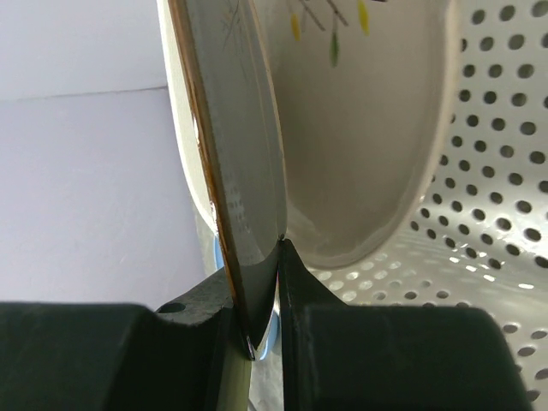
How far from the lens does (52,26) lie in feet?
1.409

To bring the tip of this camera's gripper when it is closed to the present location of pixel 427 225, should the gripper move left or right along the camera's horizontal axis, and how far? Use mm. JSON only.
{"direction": "right", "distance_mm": 89}

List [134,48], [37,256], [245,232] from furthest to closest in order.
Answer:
1. [37,256]
2. [134,48]
3. [245,232]

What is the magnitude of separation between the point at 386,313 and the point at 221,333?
0.043 metres

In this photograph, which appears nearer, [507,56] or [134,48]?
[507,56]

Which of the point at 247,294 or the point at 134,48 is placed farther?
the point at 134,48

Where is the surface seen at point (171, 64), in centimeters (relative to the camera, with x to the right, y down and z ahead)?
(-9.7, -12.4, 29.8)

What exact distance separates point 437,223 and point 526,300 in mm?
53

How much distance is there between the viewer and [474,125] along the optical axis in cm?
15.4

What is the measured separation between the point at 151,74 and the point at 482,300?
72.4 cm

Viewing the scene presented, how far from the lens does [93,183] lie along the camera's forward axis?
2.433ft

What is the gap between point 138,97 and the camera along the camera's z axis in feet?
2.533

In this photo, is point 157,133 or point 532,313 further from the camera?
point 157,133

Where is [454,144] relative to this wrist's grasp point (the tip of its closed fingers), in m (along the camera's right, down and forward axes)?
(0.091, -0.048, 0.016)

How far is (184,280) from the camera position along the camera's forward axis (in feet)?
2.732

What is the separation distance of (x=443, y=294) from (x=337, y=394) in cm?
18.8

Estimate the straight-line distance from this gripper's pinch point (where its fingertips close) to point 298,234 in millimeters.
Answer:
27

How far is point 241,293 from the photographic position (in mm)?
86

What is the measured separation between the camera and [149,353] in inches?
1.60

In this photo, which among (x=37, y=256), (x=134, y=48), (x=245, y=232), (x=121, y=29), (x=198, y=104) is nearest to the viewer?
(x=198, y=104)

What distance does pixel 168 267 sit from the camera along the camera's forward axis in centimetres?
81.6

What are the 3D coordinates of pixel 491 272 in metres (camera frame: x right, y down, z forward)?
(0.103, 0.034, 0.163)

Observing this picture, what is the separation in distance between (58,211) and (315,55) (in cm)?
75.2

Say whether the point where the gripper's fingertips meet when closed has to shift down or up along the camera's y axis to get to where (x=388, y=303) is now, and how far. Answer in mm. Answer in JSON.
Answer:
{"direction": "down", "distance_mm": 48}

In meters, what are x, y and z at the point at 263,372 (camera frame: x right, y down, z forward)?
(-0.030, 0.286, 0.569)

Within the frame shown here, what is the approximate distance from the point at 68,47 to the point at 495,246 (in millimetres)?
599

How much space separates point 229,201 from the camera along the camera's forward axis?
0.076 m
